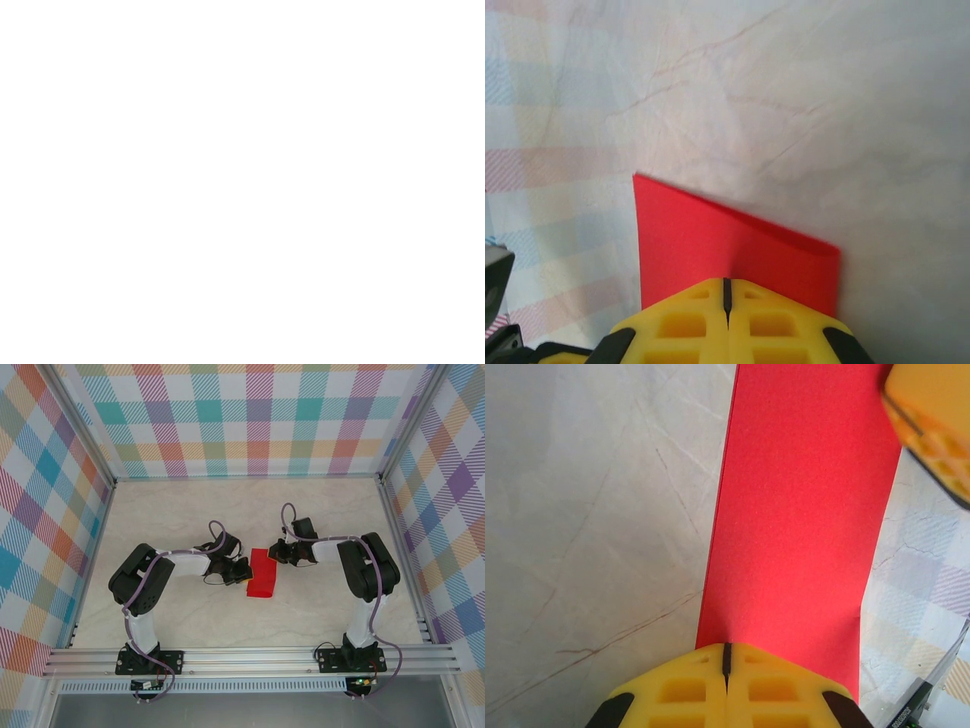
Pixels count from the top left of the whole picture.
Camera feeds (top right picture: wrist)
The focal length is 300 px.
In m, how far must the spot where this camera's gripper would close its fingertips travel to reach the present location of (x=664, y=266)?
0.040

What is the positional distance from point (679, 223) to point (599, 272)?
102mm

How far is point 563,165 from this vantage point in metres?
0.201

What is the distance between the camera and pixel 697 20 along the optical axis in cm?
8.9

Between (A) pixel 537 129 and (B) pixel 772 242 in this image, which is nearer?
(B) pixel 772 242

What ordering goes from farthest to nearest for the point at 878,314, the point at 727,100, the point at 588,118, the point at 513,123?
1. the point at 513,123
2. the point at 588,118
3. the point at 727,100
4. the point at 878,314

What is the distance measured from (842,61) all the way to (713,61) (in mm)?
39

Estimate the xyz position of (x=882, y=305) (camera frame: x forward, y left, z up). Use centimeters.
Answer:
(6.3, -3.4, -2.6)

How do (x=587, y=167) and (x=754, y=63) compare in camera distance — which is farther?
(x=587, y=167)

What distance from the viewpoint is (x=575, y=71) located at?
6.35 inches

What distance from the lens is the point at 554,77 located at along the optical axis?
187 millimetres

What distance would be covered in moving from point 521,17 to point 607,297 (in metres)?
0.210

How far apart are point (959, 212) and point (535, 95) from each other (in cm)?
26.2

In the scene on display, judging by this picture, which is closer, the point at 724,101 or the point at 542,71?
the point at 724,101

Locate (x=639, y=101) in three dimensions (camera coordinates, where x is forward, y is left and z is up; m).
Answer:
(0.119, 0.034, 0.033)

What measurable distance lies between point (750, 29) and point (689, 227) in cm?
6.5

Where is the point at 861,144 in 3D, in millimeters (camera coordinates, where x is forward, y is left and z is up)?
(61, -28, 8)

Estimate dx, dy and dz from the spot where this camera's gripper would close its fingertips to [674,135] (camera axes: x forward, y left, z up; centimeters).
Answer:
(1.4, 1.9, 5.2)

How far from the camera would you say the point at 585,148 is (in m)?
0.168

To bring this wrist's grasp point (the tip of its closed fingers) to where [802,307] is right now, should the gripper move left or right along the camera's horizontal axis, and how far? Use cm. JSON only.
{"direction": "right", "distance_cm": 1.7}

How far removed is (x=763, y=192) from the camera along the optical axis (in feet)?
0.267

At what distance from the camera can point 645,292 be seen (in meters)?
0.140

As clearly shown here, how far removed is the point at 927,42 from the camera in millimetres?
51

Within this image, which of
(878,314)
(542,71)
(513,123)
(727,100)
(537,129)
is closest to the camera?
(878,314)

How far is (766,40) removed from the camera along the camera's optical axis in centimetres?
7.3

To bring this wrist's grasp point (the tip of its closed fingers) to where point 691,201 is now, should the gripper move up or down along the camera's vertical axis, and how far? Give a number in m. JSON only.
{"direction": "up", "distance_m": 0.029}

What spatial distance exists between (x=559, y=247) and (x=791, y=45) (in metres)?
0.242
